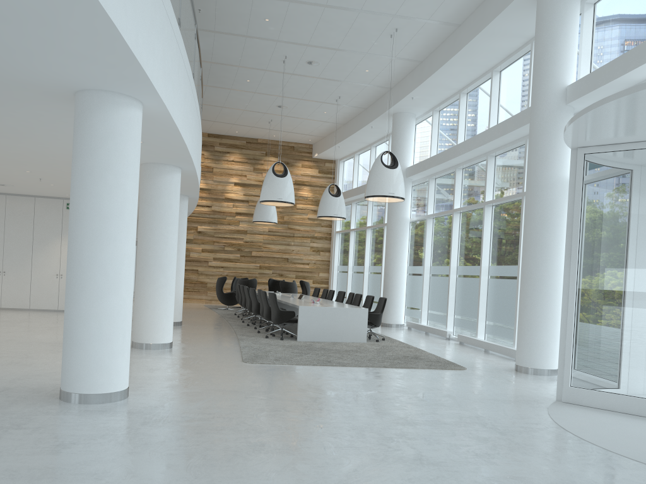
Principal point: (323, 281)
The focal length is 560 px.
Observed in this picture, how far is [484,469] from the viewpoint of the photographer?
4.25 m

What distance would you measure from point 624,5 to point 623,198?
3817mm

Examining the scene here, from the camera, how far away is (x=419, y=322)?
15.9 m

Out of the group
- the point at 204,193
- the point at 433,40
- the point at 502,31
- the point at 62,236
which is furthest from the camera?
the point at 204,193

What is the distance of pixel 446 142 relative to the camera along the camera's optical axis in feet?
48.7

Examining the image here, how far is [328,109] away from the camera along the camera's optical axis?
17976 mm

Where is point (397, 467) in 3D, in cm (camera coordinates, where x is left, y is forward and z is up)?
(-55, 417, -140)

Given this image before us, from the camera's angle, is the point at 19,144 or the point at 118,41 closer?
the point at 118,41

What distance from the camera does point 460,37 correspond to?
453 inches

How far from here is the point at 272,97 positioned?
1706 centimetres

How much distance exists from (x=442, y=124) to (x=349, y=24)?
4417 millimetres

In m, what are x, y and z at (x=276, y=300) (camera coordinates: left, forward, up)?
(0.96, 11.48, -0.41)

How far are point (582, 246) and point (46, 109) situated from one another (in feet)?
21.2

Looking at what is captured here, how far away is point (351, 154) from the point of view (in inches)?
857

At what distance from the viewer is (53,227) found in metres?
15.1

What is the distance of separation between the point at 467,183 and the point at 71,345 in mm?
10454

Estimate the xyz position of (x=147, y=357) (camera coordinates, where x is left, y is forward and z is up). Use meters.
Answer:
(2.67, 8.50, -1.17)

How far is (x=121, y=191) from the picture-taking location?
5.62 metres

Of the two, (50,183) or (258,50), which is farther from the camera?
(258,50)

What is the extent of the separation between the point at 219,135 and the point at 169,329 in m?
14.2

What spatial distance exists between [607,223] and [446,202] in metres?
8.15

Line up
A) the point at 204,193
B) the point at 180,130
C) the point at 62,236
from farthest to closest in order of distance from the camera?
the point at 204,193
the point at 62,236
the point at 180,130
